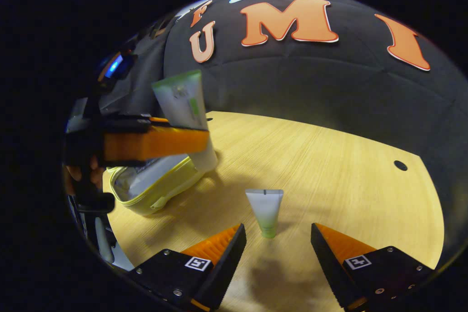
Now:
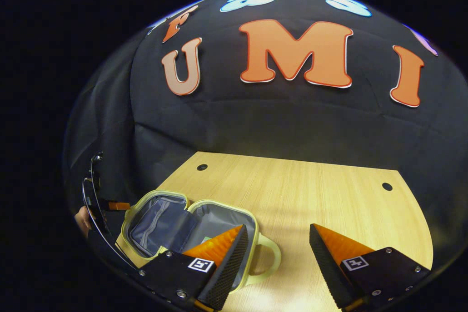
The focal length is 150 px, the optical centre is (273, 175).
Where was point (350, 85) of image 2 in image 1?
[337, 39]
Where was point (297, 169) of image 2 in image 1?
[294, 125]
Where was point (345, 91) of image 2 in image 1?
[334, 45]
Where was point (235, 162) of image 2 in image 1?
[238, 118]
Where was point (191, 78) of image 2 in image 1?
[208, 49]
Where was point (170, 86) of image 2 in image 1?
[194, 56]
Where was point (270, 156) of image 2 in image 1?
[272, 114]
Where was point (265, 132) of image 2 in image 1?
[265, 88]
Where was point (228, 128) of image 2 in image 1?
[235, 87]
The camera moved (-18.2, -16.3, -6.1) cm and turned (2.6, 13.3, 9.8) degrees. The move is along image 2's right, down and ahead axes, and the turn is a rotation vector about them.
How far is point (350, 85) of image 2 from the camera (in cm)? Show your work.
Match in image 1: (337, 39)
Lens distortion: too large to triangulate
Depth by eye ≈ 33.7 cm
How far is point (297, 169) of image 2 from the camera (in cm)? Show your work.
Match in image 1: (294, 125)
Lens distortion: too large to triangulate
Depth by eye ≈ 61.0 cm
